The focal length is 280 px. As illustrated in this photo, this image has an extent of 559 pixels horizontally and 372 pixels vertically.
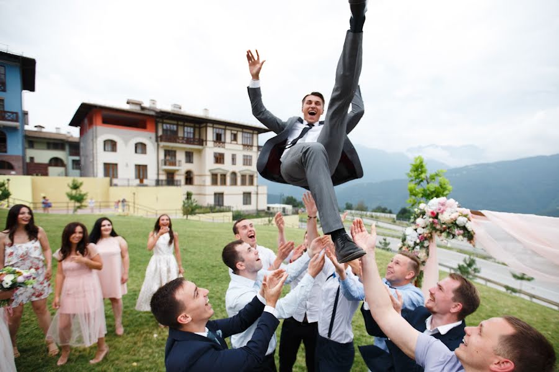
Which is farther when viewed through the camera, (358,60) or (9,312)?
(9,312)

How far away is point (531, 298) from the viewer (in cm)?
807

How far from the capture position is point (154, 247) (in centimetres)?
495

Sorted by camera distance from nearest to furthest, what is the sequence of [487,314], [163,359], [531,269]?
1. [531,269]
2. [163,359]
3. [487,314]

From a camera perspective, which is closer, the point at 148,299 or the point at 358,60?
the point at 358,60

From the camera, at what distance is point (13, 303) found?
3521 mm

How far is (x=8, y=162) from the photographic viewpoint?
2188cm

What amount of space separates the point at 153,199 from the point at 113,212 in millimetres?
4056

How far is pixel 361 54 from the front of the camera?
1.51m

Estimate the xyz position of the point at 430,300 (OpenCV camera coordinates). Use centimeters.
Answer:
(123, 93, 224)

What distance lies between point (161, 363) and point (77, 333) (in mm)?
1167

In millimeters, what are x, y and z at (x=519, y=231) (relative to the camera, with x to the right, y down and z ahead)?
(2775, 528, 3191)

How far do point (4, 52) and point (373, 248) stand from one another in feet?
94.5

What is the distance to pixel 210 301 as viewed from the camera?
5.66 metres

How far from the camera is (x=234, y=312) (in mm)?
2488

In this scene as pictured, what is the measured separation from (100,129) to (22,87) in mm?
5805

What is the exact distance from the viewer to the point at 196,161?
98.4ft

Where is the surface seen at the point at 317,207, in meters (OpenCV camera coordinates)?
(0.23, 0.13, 1.65)

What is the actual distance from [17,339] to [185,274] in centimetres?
351

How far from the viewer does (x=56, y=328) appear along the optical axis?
144 inches

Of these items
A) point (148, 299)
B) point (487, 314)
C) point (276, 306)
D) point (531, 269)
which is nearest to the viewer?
point (276, 306)

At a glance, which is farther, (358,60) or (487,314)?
(487,314)

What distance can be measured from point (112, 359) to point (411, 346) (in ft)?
13.0
